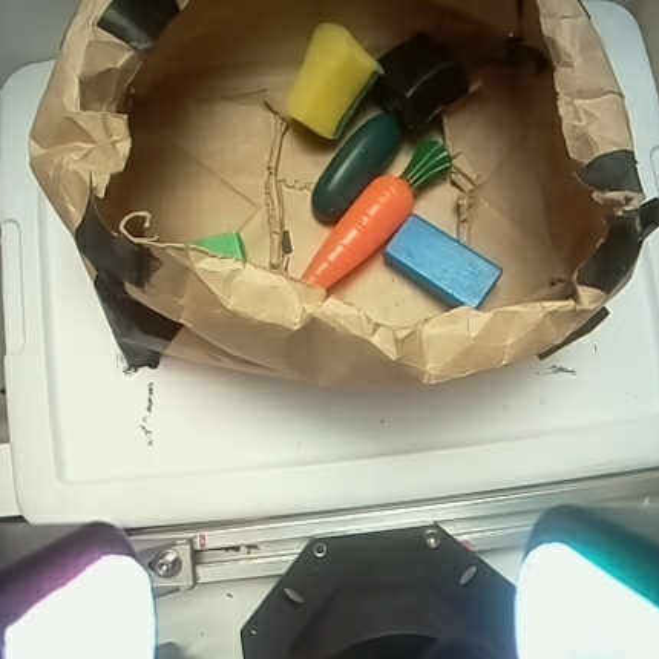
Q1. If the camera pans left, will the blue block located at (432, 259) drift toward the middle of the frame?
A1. No.

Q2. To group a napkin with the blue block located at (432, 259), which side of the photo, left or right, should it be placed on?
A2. Right.

